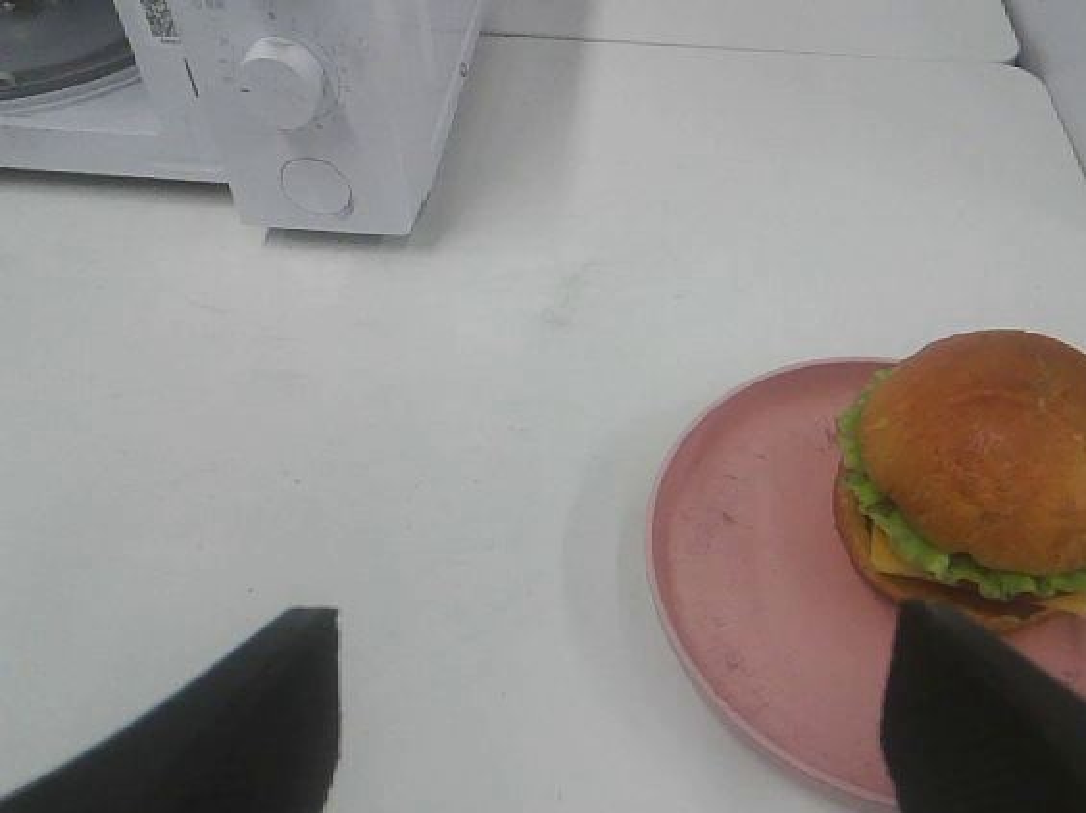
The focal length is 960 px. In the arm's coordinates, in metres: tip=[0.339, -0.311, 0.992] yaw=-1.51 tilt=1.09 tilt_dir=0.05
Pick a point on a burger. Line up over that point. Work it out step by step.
Burger: pixel (1000, 481)
Spot straight below the gripper: below the image
Error right in the image ≈ 0.139 m
Error up in the image ≈ 0.147 m
Image right, in the arm's axes = (cos(yaw), sin(yaw)) = (cos(-1.51), sin(-1.51)) = (0.061, -0.998)
Image up, in the arm's axes = (-sin(yaw), cos(yaw)) = (0.998, 0.061)
Move = error right × image right + error up × image up = 0.139 × (0.061, -0.998) + 0.147 × (0.998, 0.061) = (0.155, -0.130) m
Goal = tip + move = (0.339, -0.311) + (0.155, -0.130) = (0.494, -0.441) m
Length of the move = √(0.155² + (-0.130)²) = 0.202 m
Lined up before moving (within 0.02 m)? 0.202 ≥ 0.02, so no
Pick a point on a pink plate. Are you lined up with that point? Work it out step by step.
Pink plate: pixel (769, 594)
Spot straight below the gripper: below the image
Error right in the image ≈ 0.073 m
Error up in the image ≈ 0.152 m
Image right, in the arm's axes = (cos(yaw), sin(yaw)) = (cos(-1.51), sin(-1.51)) = (0.061, -0.998)
Image up, in the arm's axes = (-sin(yaw), cos(yaw)) = (0.998, 0.061)
Move = error right × image right + error up × image up = 0.073 × (0.061, -0.998) + 0.152 × (0.998, 0.061) = (0.156, -0.064) m
Goal = tip + move = (0.339, -0.311) + (0.156, -0.064) = (0.495, -0.375) m
Length of the move = √(0.156² + (-0.064)²) = 0.169 m
Lined up (within 0.02 m)? 0.169 ≥ 0.02, so no
